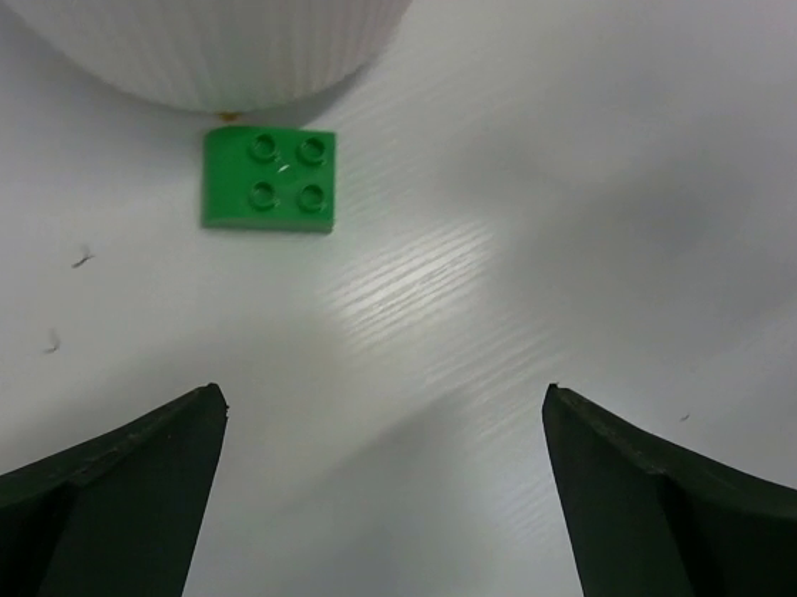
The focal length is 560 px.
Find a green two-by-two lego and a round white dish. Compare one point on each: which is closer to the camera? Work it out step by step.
Green two-by-two lego: at (271, 179), depth ≈ 18.9 cm
Round white dish: at (217, 47), depth ≈ 13.9 cm
Comparison: 13.9 < 18.9
Answer: round white dish
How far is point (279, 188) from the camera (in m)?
0.19
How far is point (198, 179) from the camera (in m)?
0.20
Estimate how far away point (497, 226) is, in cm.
22.0
